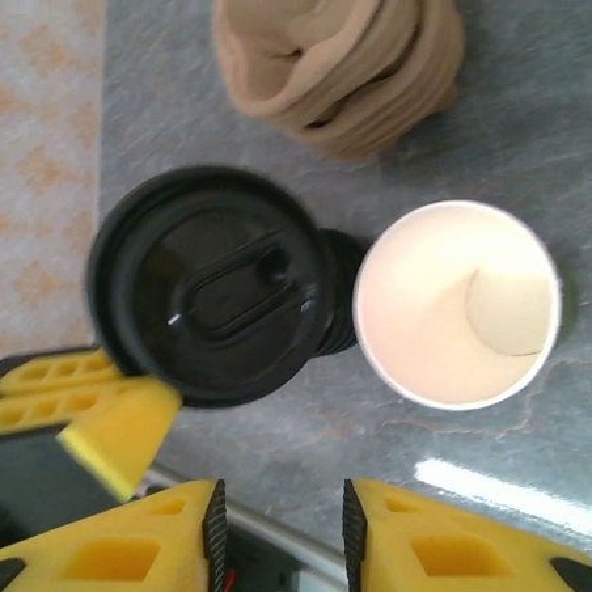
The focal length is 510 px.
As the camera sees it, on which side, left or right, is the cup seen at [456, 303] free to be touched without a sideways swipe also catching the lid seen at [208, 282]? Return JSON. Answer: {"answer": "right"}
Of the lid seen at [208, 282] or the cup seen at [456, 303], which one would someone be wrong to call the one on the right in this photo? Return JSON. Answer: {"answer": "the lid"}
In a camera frame with z pointing forward, is the z-offset from the cup seen at [456, 303] to the lid seen at [208, 282] positive or negative? Return JSON. Answer: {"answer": "negative"}
To stretch a string straight from the camera to one object, which needs the longer string, the lid seen at [208, 282] or the cup seen at [456, 303]? Return JSON. Answer: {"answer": "the cup"}
